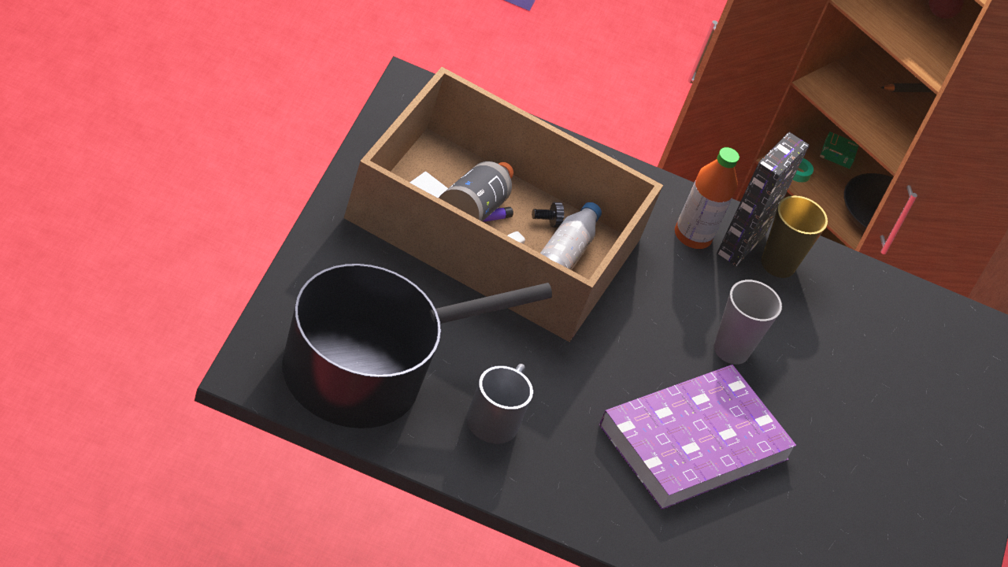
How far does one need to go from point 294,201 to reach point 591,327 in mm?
1450

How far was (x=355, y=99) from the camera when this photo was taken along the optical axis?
197.33 inches

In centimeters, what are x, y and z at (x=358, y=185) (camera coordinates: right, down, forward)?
(-21.0, -14.2, 341.1)

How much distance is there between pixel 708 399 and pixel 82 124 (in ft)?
6.147

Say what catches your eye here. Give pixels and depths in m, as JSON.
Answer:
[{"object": "bolt", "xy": [550, 214], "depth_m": 3.541}, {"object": "bottle", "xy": [573, 236], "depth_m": 3.478}]

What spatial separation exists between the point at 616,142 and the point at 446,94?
158.9 centimetres

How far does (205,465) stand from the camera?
426.8 cm

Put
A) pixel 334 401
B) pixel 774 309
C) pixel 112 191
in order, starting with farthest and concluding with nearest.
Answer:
pixel 112 191 > pixel 774 309 > pixel 334 401

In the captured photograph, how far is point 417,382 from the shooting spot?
125.82 inches

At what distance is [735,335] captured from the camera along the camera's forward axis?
11.205 ft

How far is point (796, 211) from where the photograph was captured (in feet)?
11.788

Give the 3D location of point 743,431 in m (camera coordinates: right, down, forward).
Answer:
(0.337, 0.208, 3.334)

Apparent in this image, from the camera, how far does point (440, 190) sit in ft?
11.422

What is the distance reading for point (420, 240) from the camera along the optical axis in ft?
11.228

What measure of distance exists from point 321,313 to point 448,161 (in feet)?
1.350

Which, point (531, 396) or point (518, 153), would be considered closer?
point (531, 396)

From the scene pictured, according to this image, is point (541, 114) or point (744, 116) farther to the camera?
point (541, 114)

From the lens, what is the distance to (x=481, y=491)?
3.186 m
